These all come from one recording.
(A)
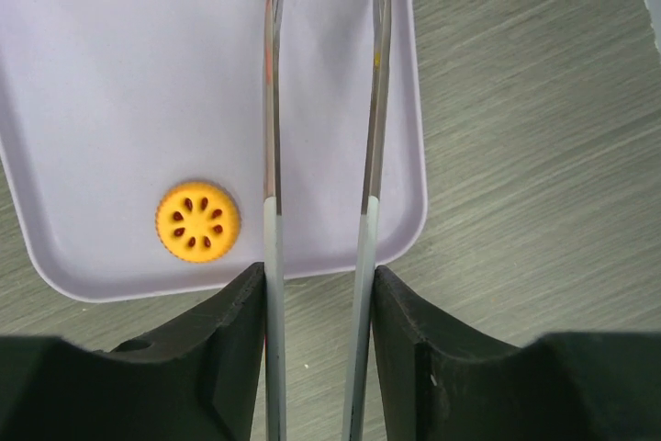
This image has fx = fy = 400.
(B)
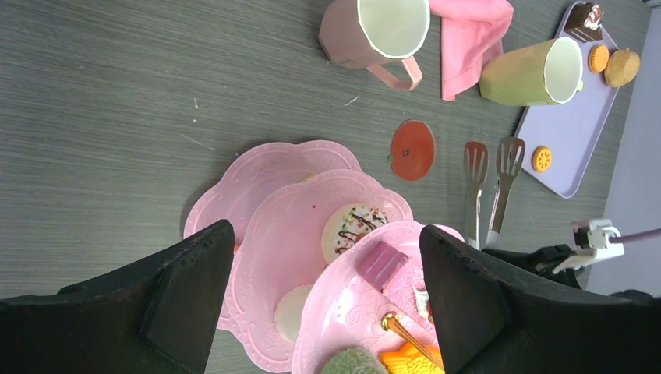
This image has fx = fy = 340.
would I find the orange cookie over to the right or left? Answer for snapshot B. right
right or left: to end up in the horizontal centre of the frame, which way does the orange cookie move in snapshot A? right
